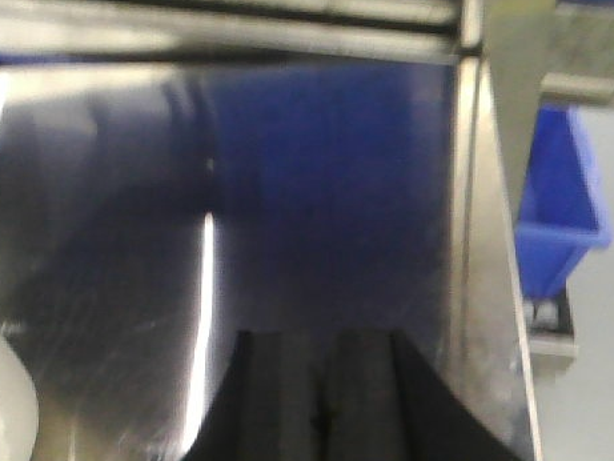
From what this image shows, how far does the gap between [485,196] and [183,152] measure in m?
0.20

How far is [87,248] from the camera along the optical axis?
0.39 meters

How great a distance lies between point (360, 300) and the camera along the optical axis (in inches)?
13.80

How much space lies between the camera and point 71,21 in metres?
0.52

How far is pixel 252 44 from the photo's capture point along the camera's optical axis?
1.701ft

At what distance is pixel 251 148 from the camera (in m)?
0.44

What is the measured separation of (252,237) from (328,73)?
6.66 inches

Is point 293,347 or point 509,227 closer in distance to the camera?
point 293,347

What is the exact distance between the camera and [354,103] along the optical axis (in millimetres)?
465

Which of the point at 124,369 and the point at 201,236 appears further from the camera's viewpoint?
the point at 201,236

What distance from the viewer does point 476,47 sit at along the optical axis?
493 millimetres

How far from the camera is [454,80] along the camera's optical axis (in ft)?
1.56

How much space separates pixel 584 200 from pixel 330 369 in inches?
39.01

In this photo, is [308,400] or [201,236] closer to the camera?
[308,400]

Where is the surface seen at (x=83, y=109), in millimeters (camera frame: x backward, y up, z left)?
(-477, 87, 161)

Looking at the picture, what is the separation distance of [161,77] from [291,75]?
0.10 metres

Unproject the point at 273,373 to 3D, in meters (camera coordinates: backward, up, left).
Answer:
(-0.102, -0.022, 0.005)
